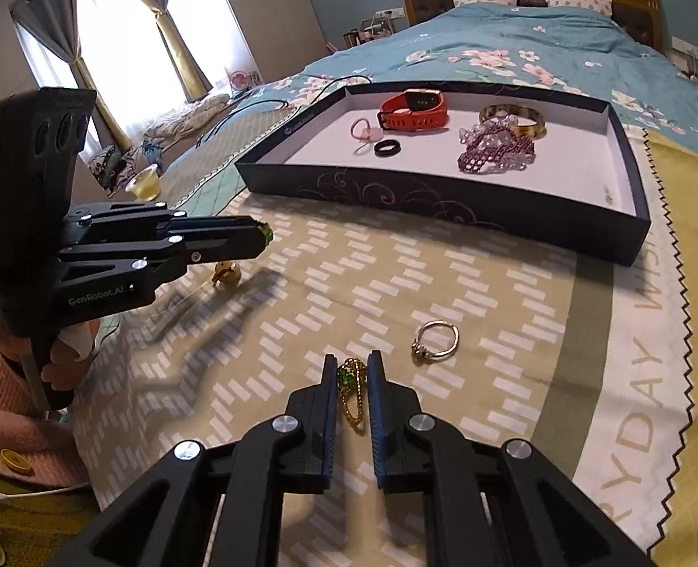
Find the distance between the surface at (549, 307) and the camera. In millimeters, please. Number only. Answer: 124
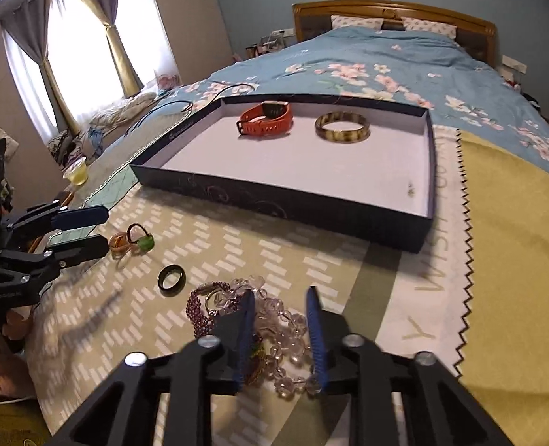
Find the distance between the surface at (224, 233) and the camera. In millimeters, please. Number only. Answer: 182
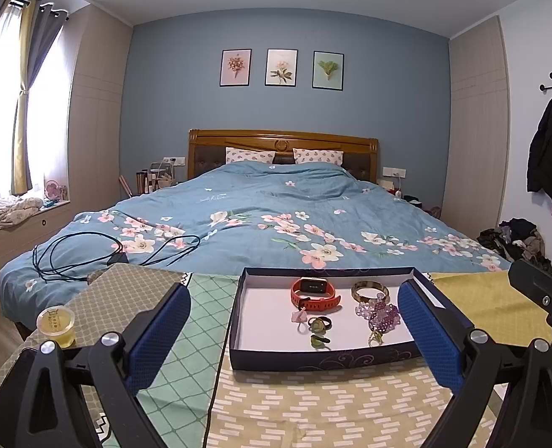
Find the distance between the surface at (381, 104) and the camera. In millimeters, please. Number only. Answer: 2203
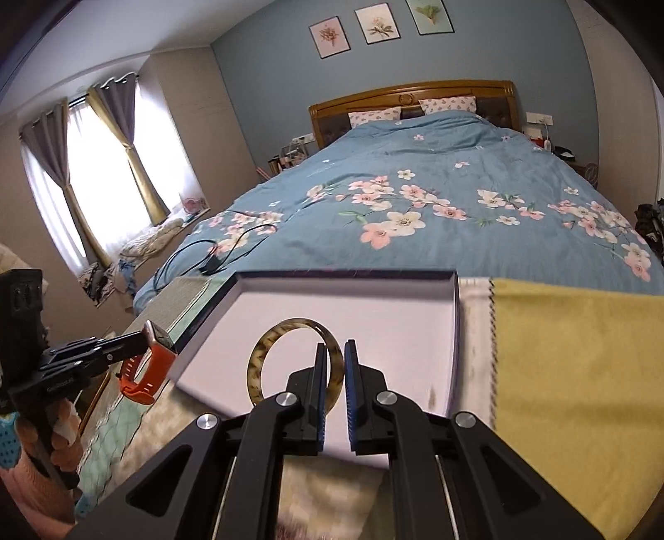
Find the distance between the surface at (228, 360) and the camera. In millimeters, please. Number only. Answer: 267
